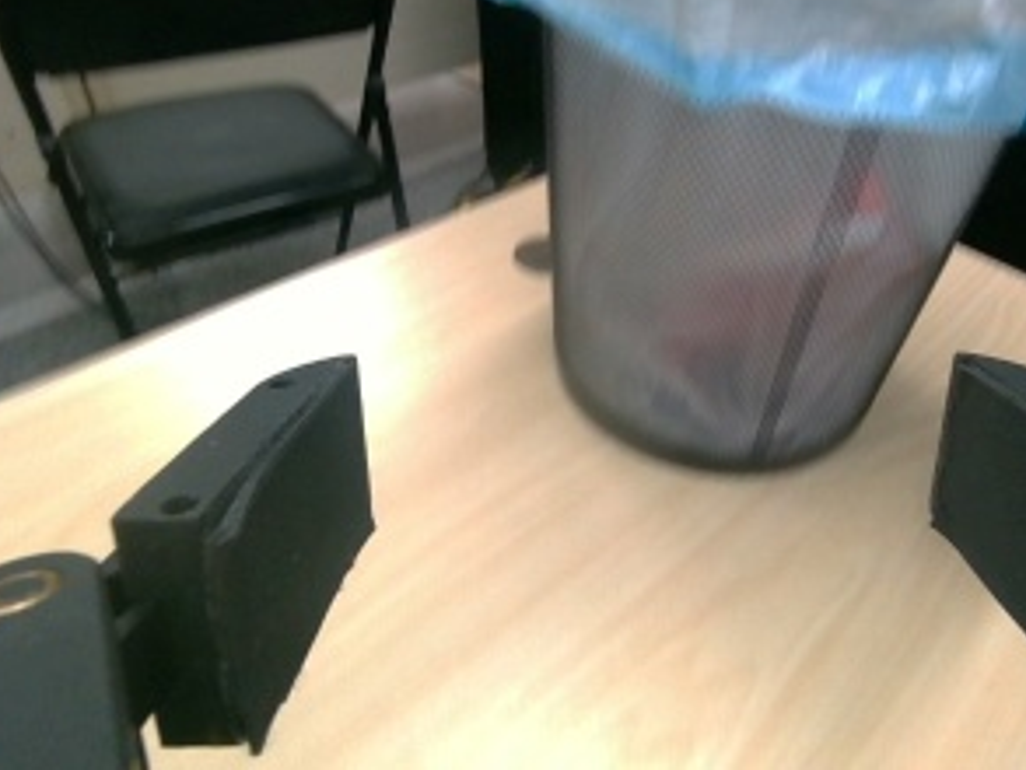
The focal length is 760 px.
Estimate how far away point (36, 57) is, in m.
0.810
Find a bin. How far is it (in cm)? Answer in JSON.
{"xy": [747, 281], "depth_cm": 30.8}
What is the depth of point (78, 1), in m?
0.783
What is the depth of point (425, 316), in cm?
47.2
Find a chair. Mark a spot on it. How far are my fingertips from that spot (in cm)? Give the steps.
Where the fingertips would meet: pixel (643, 400), depth ~ 11.4 cm
Chair: pixel (211, 124), depth ~ 116.4 cm
Forward = object depth - fingertip depth = 116.4 - 11.4 = 105.0 cm
Right of the fingertips ~ -57.4 cm
Down from the fingertips ~ -35.6 cm
Distance = sqrt(forward**2 + right**2 + down**2) = sqrt(105.0**2 + (-57.4)**2 + (-35.6)**2) = 124.8 cm
